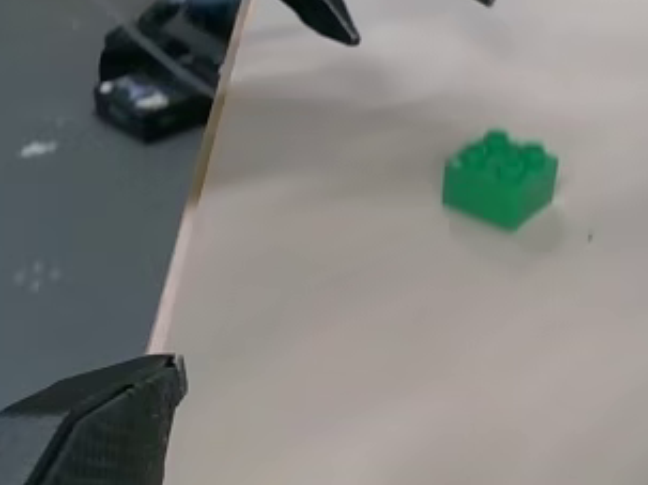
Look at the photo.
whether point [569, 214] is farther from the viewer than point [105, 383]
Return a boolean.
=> true
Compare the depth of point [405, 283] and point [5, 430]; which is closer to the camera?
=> point [5, 430]
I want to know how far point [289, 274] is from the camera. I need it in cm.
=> 28.3
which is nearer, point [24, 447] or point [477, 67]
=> point [24, 447]
